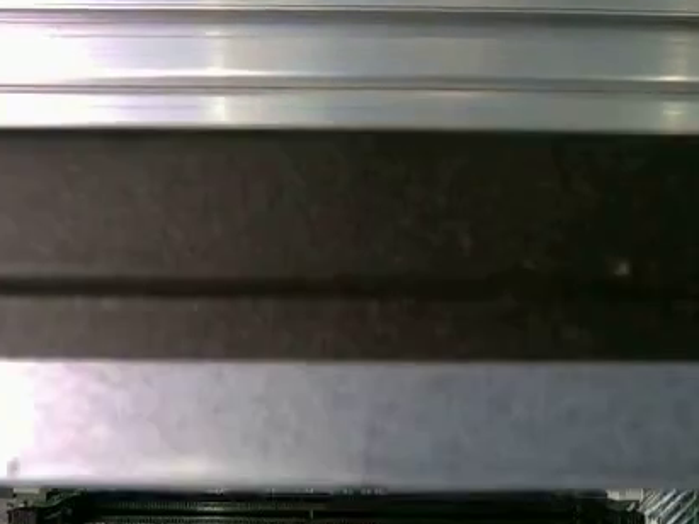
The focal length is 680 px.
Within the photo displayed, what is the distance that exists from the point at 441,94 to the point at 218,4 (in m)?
0.076

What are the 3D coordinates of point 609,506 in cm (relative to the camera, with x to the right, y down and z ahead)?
(6.9, 6.5, 16.8)

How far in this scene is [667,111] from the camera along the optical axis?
20.6 cm

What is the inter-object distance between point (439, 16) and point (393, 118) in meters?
0.036

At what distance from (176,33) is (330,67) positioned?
50 mm

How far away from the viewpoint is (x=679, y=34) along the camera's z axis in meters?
0.210

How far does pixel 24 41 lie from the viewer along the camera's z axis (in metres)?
0.228

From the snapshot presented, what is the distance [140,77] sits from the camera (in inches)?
8.80

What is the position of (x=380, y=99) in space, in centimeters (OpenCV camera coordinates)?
(1.0, -5.0, 21.6)

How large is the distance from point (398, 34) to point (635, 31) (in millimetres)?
75

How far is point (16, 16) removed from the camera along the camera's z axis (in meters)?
0.230

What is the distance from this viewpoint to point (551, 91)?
21.1cm

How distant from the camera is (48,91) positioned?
22.5 cm

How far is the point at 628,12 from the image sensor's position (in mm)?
210

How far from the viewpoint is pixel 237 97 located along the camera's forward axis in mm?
220

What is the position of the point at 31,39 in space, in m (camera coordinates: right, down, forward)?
(-0.100, -0.069, 0.228)
